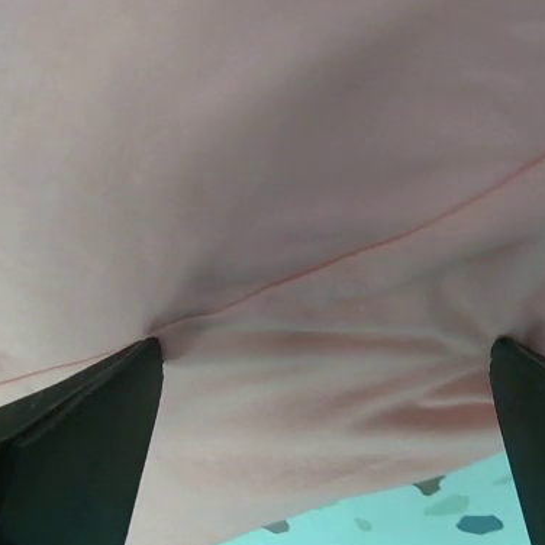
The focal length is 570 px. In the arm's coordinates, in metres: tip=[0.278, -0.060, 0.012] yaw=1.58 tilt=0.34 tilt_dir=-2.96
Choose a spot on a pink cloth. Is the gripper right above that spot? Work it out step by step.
Pink cloth: pixel (329, 160)
Going straight down, the gripper lands at: (326, 345)
Offset right in the image ≈ 0.000 m
Offset up in the image ≈ 0.051 m
Image right, in the arm's axes = (cos(yaw), sin(yaw)) = (cos(1.58), sin(1.58)) = (-0.009, 1.000)
Image up, in the arm's axes = (-sin(yaw), cos(yaw)) = (-1.000, -0.009)
Move = offset right * image right + offset up * image up = 0.000 * (-0.009, 1.000) + 0.051 * (-1.000, -0.009) = (-0.051, 0.000) m
Target = tip + move = (0.278, -0.060) + (-0.051, 0.000) = (0.227, -0.060) m
Length of the move = sqrt((-0.051)^2 + 0.000^2) = 0.051 m
Lined up (within 0.02 m)? 0.051 >= 0.02, so no
